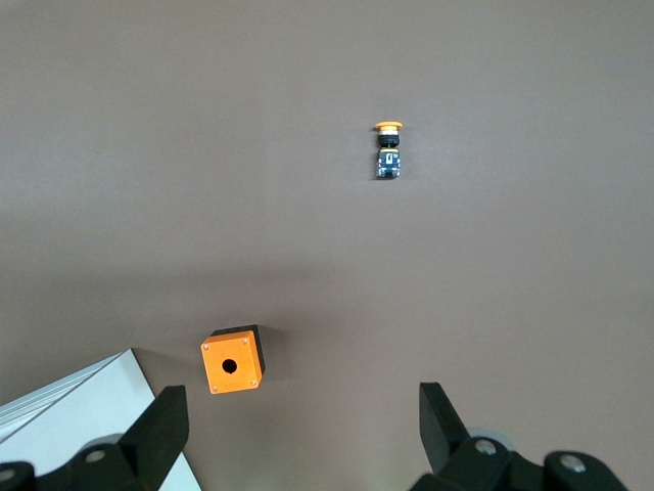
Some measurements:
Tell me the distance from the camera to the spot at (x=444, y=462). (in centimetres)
The camera is separated from the spot at (x=444, y=462) by 11.7 cm.
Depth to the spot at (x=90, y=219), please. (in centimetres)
The camera's distance to the spot at (x=90, y=219) comes out to 61.6 cm.
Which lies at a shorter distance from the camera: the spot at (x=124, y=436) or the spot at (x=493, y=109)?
Between the spot at (x=124, y=436) and the spot at (x=493, y=109), the one closer to the camera is the spot at (x=124, y=436).
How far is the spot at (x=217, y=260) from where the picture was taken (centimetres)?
From where the picture was taken, the spot at (x=217, y=260) is about 61.8 cm away.
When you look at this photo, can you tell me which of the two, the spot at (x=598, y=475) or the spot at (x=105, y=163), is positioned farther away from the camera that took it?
Of the spot at (x=598, y=475) and the spot at (x=105, y=163), the camera is farther from the spot at (x=105, y=163).
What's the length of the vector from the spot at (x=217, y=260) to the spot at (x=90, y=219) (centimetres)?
The vector from the spot at (x=217, y=260) to the spot at (x=90, y=219) has a length of 21.0 cm.
